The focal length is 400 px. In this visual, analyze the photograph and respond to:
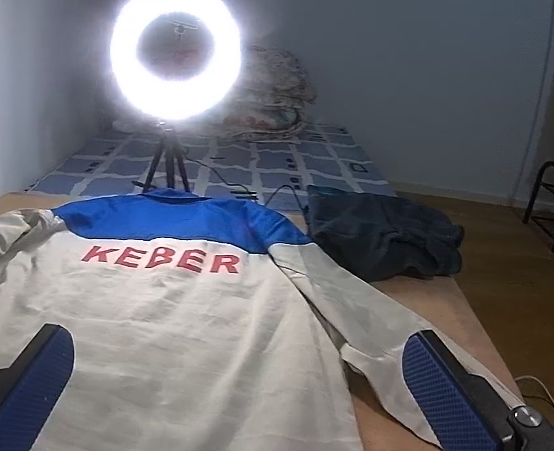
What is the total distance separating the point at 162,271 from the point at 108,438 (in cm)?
29.4

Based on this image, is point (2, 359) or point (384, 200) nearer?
point (2, 359)

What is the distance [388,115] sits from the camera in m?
1.913

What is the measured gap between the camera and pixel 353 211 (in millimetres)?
760

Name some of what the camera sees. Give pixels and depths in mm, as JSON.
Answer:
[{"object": "crumpled dark blue garment", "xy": [387, 238], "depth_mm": 697}]

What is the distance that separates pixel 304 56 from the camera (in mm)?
1717

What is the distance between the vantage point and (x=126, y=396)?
39.2cm

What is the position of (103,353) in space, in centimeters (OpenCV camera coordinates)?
(-20.4, 15.7, 43.0)

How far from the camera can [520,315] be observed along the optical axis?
125.1cm

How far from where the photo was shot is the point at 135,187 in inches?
36.10

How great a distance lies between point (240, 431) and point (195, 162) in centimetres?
84.3

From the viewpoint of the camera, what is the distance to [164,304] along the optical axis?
533mm

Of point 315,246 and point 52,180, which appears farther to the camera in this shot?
point 52,180

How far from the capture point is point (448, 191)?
2172mm

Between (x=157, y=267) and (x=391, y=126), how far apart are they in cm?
165.2

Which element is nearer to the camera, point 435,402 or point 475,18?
point 435,402

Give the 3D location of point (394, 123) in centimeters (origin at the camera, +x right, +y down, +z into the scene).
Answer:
(61.1, -51.0, 194.1)

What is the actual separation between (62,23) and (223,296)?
0.961 m
